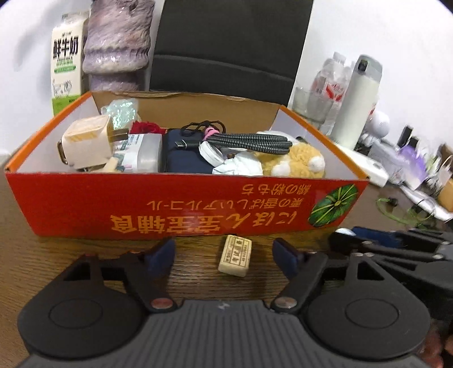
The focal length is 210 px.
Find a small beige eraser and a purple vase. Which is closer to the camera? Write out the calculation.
Small beige eraser: at (235, 255), depth ≈ 15.6 cm
Purple vase: at (117, 42), depth ≈ 25.2 cm
Comparison: 15.6 < 25.2
Closer to the camera: small beige eraser
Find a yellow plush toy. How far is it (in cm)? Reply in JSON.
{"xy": [294, 161], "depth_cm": 20.9}
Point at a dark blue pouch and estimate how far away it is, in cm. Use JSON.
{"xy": [184, 158], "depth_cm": 19.2}
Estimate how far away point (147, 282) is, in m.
0.071
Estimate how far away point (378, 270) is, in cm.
7.1
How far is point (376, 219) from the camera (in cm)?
25.3
